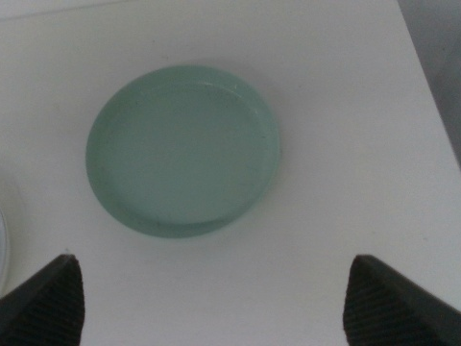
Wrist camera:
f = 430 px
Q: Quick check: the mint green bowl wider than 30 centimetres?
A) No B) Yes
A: A
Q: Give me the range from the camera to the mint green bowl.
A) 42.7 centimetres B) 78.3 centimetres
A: A
